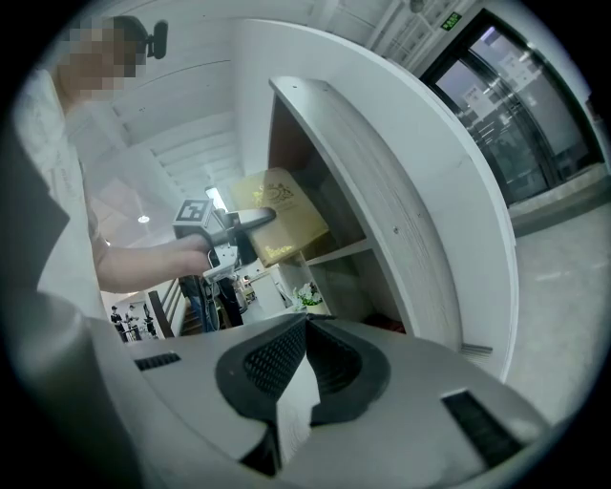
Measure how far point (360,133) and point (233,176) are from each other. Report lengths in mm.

2861 mm

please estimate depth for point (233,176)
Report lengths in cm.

244.2 cm

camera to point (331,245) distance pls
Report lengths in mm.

431 mm

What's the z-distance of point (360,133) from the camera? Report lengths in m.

0.204 m

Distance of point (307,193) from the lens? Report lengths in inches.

17.8 in

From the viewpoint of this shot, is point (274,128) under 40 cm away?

yes

